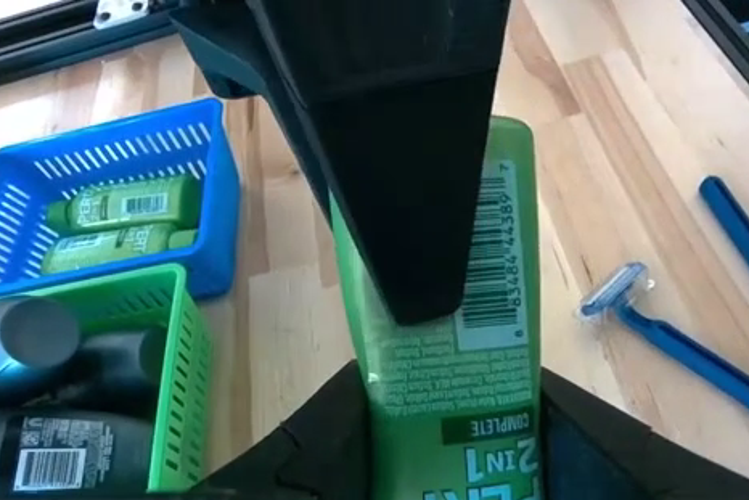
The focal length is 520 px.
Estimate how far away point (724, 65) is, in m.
0.34
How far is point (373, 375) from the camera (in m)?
0.09
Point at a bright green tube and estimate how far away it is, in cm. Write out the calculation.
Position in the image: (455, 322)
Edge pixels: (356, 353), (539, 345)
Size in the image = sqrt((539 - 356)^2 + (353 - 345)^2) = 183 px
Actual size ≈ 3.1 cm
Depth = focal length * actual size / size in the image = 520 * 3.1 / 183 = 8.8 cm
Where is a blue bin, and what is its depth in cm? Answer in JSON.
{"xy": [94, 209], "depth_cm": 32.5}
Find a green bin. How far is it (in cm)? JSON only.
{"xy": [44, 386], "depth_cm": 21.7}
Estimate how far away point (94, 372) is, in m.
0.24
